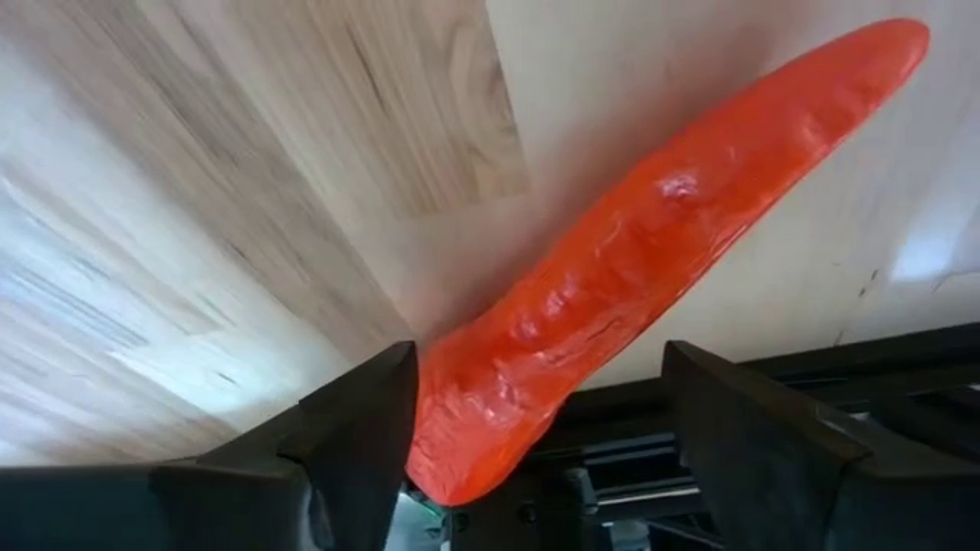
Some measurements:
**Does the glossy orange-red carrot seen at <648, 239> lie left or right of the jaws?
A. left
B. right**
B

